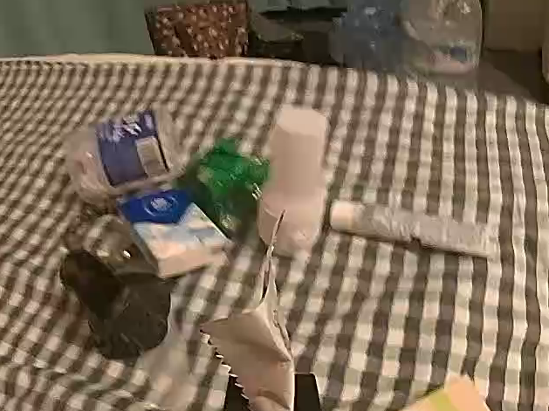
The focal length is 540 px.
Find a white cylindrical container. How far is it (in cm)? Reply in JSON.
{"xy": [297, 179], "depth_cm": 32.6}
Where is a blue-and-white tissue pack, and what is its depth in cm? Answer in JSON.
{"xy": [174, 227], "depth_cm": 36.1}
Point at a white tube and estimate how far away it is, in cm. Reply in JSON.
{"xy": [415, 227], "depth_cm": 34.7}
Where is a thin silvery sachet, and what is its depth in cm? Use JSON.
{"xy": [257, 353], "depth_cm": 9.8}
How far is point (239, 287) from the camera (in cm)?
35.1
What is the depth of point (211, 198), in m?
0.39
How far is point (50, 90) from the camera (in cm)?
57.4
